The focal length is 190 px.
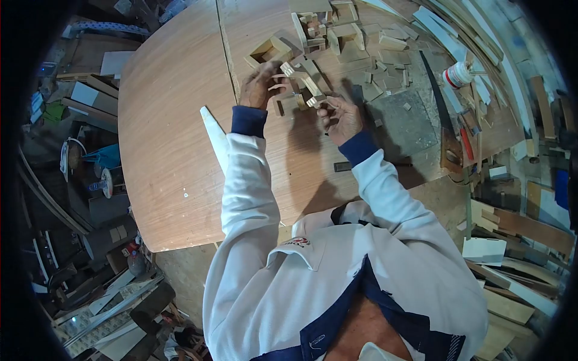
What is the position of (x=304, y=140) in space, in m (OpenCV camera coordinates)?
(0.015, -0.136, 0.532)

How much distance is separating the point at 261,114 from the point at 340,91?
0.289 m

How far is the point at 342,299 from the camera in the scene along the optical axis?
0.157m

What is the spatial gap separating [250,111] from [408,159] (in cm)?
45.3

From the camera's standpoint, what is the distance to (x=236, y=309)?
0.594 feet

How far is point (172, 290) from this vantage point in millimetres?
1688

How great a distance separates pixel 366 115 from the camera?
1.565 feet

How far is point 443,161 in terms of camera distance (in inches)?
18.28

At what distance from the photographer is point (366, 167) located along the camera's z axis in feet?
1.105

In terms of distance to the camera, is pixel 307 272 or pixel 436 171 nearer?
pixel 307 272

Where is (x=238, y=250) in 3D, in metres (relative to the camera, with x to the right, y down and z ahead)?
(-0.096, 0.100, 0.268)

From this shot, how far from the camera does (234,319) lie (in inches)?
6.63

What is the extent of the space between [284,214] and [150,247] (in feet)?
2.539

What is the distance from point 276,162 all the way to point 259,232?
0.906ft

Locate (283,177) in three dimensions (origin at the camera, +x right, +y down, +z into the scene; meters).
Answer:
(-0.047, -0.028, 0.557)

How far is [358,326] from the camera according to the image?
0.139 meters

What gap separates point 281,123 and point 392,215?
40.2 cm

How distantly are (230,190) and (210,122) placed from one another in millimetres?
359

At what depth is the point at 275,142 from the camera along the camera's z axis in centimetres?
54.4

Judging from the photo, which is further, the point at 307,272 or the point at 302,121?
the point at 302,121
